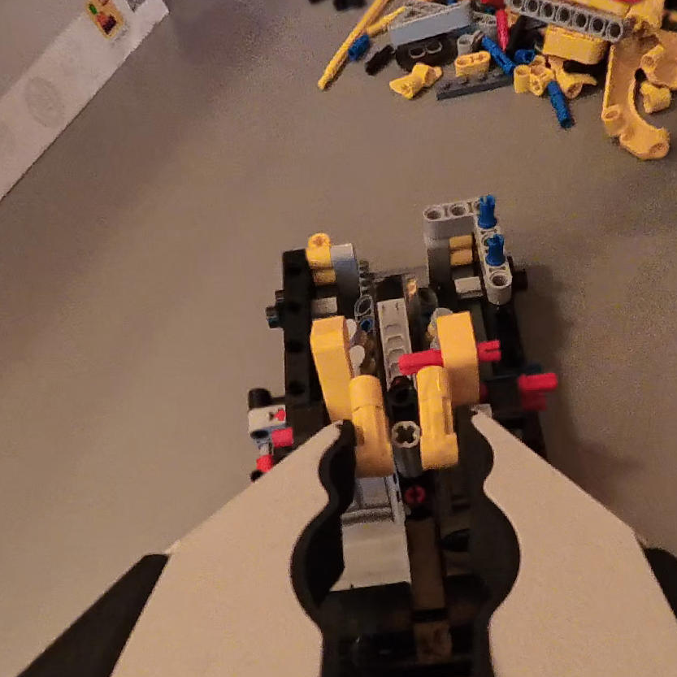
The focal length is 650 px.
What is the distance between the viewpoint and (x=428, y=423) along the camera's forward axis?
139mm

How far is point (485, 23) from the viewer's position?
323 mm

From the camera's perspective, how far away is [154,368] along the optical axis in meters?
0.260

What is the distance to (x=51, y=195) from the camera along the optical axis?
342 millimetres

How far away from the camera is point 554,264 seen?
0.243 m

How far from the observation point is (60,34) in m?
0.370

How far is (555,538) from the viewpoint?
9.0 centimetres

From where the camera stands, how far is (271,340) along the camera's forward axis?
0.255 metres

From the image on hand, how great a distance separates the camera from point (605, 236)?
246mm
